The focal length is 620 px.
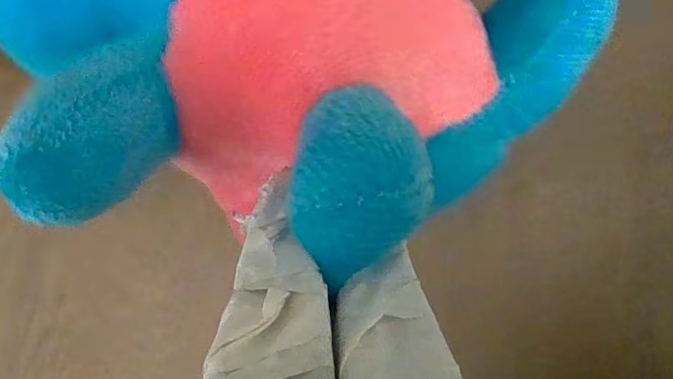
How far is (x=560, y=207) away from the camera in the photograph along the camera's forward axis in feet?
1.887

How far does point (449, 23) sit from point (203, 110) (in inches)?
2.17

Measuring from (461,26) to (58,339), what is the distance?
0.517 metres

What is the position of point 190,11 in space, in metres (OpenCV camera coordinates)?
(-0.031, -0.038, 0.131)

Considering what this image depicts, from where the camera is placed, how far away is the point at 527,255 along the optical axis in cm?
57.4

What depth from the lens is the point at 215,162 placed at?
14.1 cm

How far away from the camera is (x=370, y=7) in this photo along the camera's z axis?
0.130 m

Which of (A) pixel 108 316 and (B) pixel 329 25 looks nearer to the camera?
(B) pixel 329 25

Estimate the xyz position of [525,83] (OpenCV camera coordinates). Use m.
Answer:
(0.040, -0.023, 0.141)

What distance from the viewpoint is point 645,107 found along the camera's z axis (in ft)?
1.901

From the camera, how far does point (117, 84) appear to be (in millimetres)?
124

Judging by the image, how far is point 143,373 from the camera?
54.4 cm

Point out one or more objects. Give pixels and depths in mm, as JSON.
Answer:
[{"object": "blue plush toy", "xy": [304, 28], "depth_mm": 129}]

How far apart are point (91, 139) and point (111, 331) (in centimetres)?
46.9

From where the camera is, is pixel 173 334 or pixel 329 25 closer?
pixel 329 25

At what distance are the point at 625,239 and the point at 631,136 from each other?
0.295 ft

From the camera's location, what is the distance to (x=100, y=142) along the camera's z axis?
121mm
